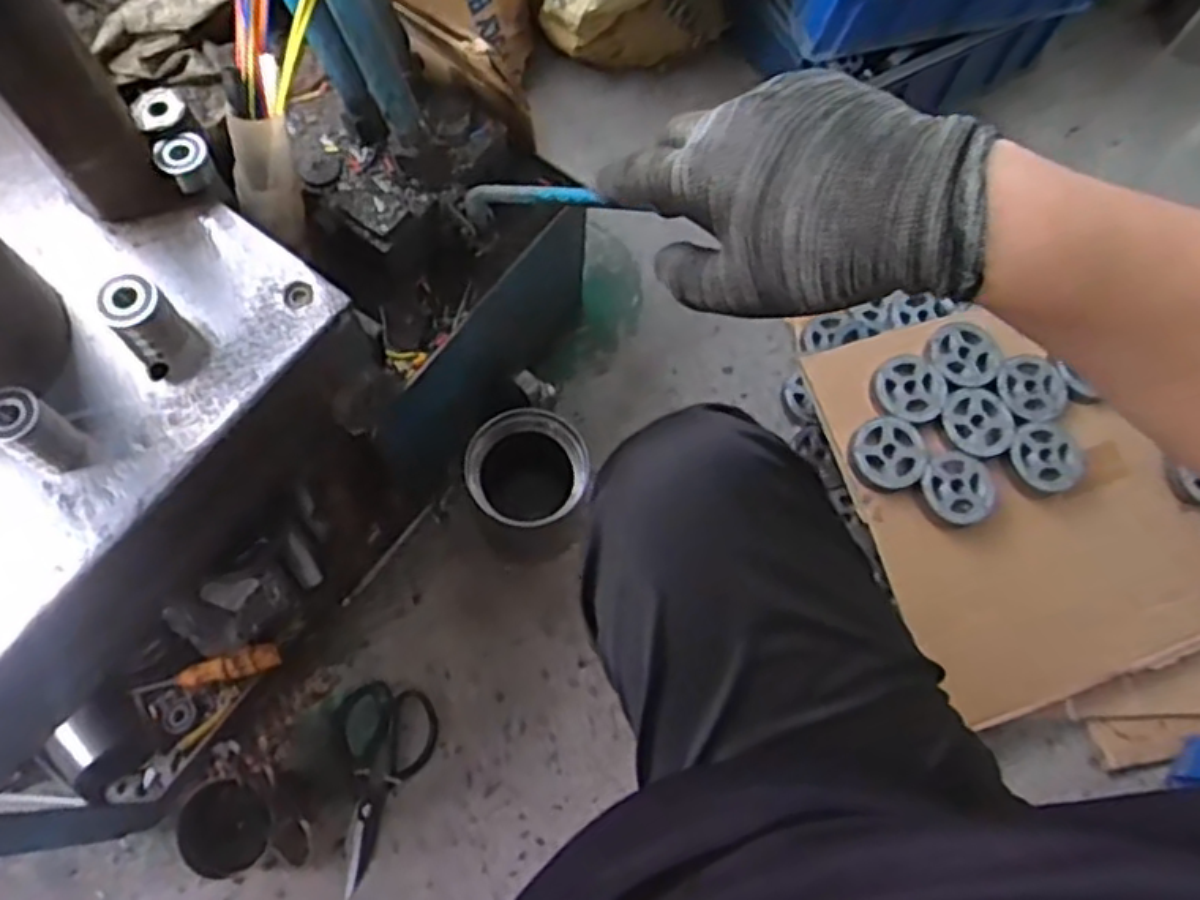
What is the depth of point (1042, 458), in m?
0.937
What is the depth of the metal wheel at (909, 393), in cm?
97.5
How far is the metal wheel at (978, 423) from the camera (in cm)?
96.3
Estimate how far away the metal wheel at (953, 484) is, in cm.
93.6
